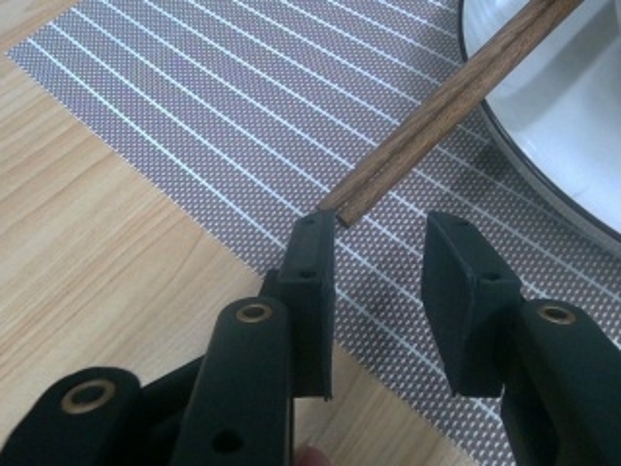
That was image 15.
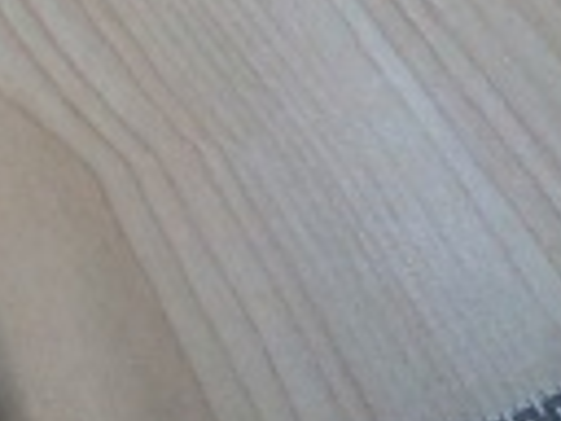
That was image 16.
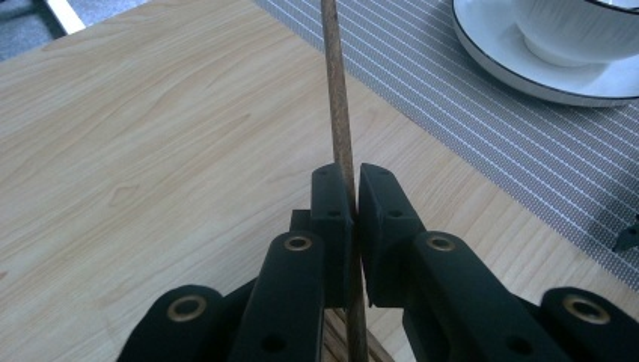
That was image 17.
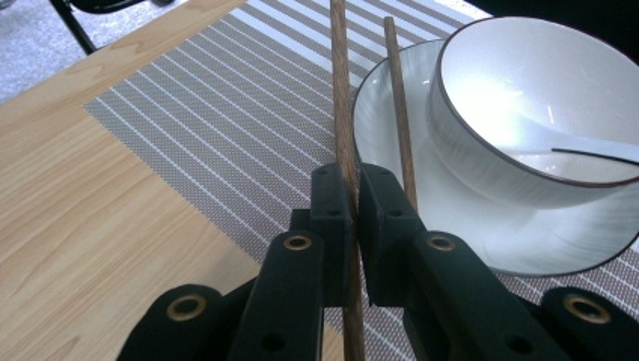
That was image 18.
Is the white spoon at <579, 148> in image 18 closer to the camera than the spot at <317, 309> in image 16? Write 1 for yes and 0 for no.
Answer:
0
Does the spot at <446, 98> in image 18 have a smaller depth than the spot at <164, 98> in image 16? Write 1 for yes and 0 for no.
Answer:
0
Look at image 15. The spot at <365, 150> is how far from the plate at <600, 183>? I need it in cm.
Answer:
7.7
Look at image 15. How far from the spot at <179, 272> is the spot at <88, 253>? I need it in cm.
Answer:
3.6
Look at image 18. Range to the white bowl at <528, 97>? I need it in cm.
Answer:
19.8
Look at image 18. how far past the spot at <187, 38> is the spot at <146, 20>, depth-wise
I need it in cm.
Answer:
90.6
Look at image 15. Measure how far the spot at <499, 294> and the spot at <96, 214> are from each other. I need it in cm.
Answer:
14.4
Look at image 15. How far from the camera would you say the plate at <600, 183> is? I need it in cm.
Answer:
12.5
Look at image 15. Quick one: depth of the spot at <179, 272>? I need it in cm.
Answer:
14.4
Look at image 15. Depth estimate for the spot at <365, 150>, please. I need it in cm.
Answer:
15.3
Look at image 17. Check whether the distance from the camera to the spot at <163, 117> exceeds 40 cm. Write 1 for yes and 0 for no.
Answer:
0
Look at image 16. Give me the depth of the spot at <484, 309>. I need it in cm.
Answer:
11.4
